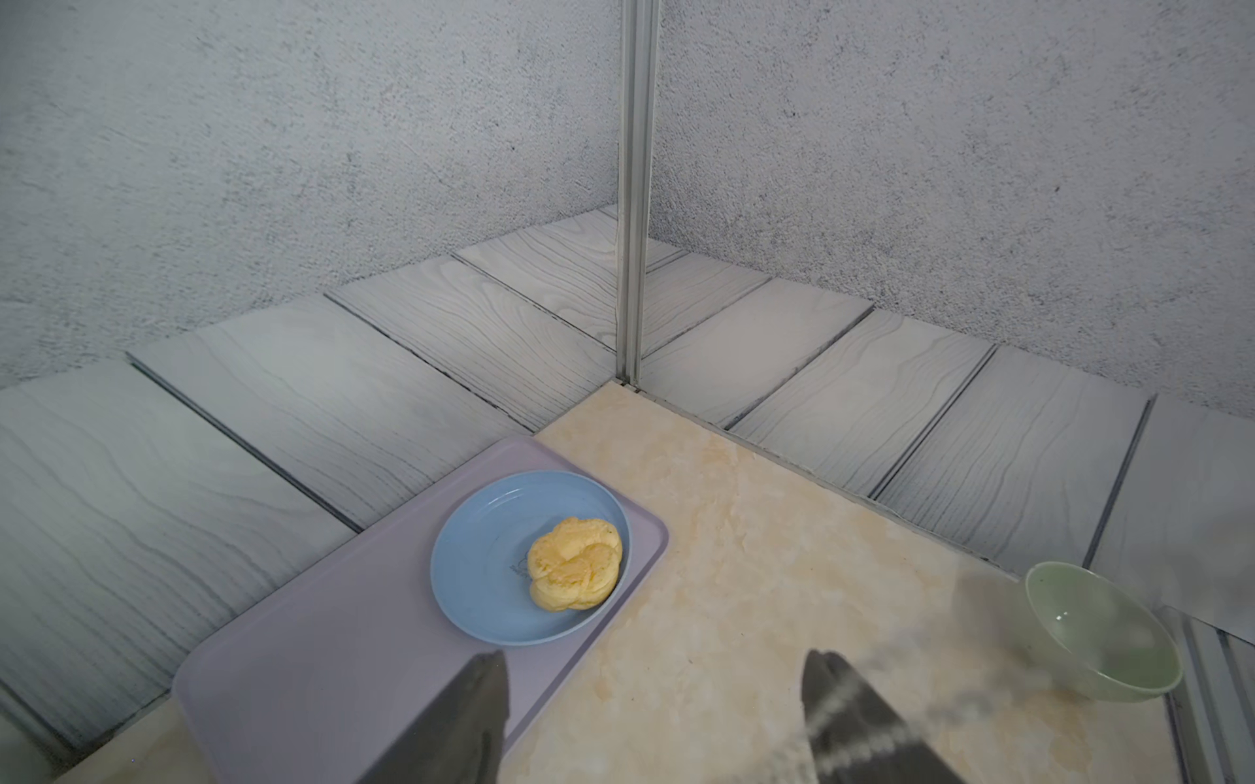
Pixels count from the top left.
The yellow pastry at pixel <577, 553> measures 3.4 inches across.
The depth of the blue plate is 16.8 inches.
